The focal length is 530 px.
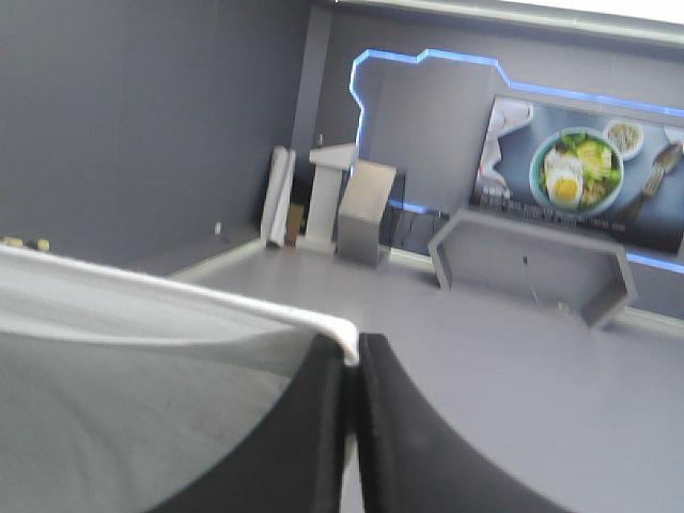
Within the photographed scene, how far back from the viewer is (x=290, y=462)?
0.070 m

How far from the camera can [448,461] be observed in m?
0.071

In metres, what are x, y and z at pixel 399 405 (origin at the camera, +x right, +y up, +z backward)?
(0.010, -0.028, -0.087)

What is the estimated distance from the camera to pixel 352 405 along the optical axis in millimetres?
108

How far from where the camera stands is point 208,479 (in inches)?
2.62

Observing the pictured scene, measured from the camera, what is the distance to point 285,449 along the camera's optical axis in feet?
0.243

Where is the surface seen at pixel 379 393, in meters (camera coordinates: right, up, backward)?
(0.007, -0.028, -0.090)

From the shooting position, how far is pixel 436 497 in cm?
6.2

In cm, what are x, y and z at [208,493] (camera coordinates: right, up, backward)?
(-1.6, -3.1, -6.3)

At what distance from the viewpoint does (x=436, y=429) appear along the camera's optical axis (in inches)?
3.12

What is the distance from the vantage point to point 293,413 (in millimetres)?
84

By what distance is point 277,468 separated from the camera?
69mm
